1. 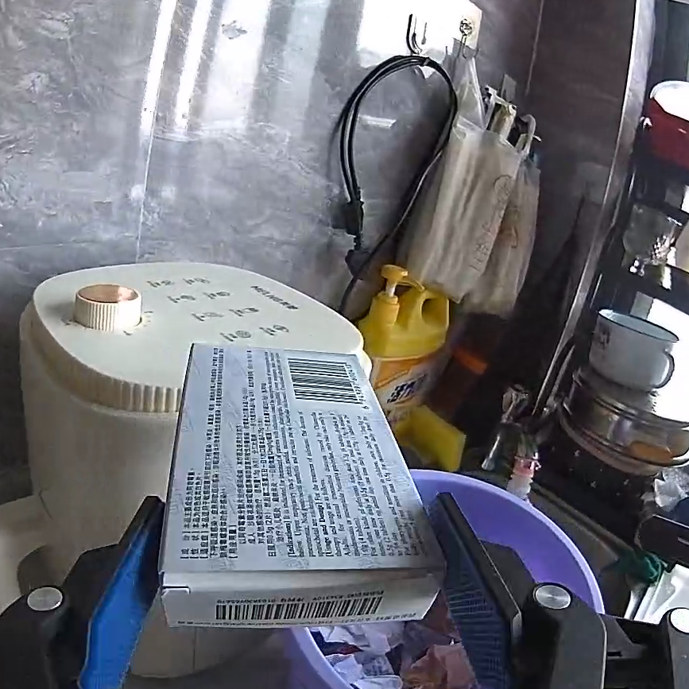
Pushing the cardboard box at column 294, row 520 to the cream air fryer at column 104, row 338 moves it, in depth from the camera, farther
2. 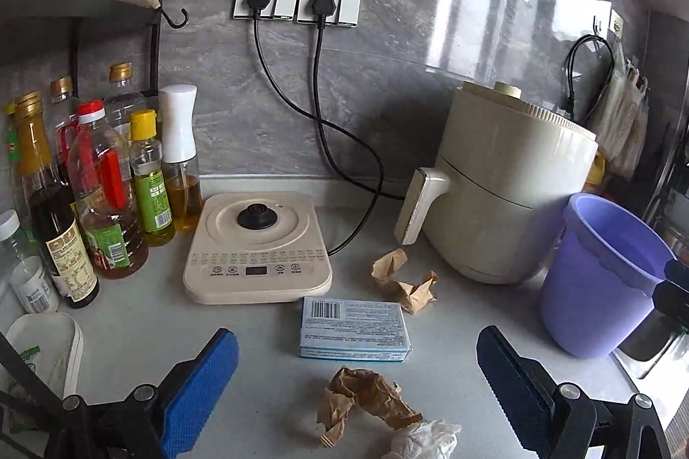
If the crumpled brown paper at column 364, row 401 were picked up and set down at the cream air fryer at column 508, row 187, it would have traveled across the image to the right.
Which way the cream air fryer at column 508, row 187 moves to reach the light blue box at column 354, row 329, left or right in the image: left.
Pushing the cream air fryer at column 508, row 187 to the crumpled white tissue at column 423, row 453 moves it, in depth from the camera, closer
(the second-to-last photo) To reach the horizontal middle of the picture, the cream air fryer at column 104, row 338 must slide right.
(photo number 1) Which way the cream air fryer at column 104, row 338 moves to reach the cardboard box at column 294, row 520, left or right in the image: right.
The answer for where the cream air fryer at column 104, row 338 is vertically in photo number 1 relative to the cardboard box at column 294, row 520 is up.
